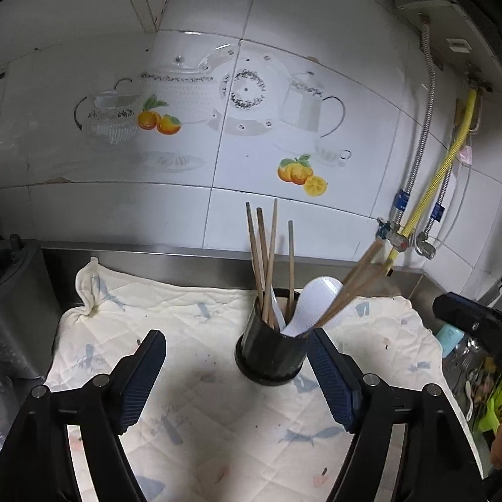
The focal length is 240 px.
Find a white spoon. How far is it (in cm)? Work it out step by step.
Pixel: (314, 305)
Opposite edges: (297, 298), (323, 315)
Apparent size = sqrt((323 - 297)**2 + (315 - 298)**2) = 31 px
True size ~ 3.9 cm
Depth = focal length * true size / apparent size = 240 * 3.9 / 31 = 30.2 cm
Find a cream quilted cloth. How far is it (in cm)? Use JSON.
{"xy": [196, 406], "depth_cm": 27.8}
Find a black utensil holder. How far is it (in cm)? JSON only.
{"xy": [270, 353], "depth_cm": 29.6}
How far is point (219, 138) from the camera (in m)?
0.31
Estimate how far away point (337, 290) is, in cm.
27.5
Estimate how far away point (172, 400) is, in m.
0.28
